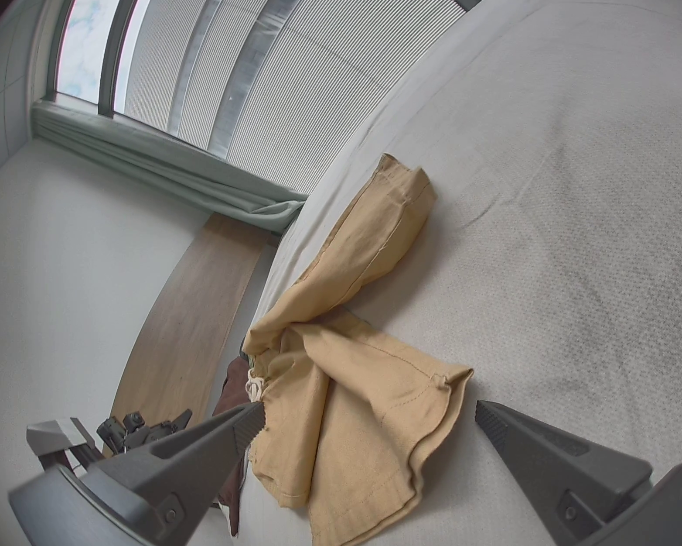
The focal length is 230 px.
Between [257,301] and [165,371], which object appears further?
[257,301]

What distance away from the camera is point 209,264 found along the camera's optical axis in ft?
3.76

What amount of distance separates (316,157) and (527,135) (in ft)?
4.24

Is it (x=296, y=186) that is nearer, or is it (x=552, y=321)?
(x=552, y=321)

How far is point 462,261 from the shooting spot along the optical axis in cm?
12.5

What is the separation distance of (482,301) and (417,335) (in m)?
0.05

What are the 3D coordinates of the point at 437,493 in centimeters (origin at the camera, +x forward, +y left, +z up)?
(7.1, -4.3, -10.4)

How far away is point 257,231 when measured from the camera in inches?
55.42

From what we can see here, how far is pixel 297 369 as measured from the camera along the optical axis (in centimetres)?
25.5

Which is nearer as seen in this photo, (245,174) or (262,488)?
(262,488)

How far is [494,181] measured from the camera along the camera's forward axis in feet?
0.41

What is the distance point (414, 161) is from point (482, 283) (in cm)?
20.4

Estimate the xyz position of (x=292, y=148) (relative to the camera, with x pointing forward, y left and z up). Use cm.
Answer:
(119.8, 28.4, 70.0)

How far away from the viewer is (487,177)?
0.432ft

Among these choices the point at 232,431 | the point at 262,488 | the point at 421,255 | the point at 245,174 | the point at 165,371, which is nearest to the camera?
the point at 232,431

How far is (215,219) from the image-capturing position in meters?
1.30

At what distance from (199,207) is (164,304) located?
0.65m

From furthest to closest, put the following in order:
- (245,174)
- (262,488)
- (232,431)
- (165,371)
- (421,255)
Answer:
(245,174) → (165,371) → (262,488) → (421,255) → (232,431)

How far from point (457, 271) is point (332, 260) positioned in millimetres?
94

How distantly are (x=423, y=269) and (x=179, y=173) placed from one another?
4.752ft

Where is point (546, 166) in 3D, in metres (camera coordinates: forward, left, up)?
(0.091, -0.113, 0.064)

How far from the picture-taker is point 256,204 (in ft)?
4.10

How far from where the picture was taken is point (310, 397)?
7.97 inches
